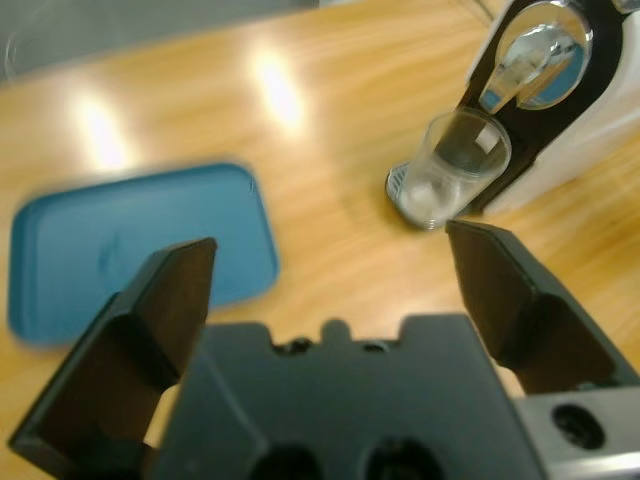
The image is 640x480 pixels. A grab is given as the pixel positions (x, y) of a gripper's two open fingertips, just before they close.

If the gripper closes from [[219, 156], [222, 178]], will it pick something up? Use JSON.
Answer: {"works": false, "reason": "off_balance"}

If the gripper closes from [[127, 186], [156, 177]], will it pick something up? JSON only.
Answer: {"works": false, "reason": "too_narrow"}

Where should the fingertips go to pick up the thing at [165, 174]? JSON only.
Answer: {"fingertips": [[140, 170], [143, 193]]}

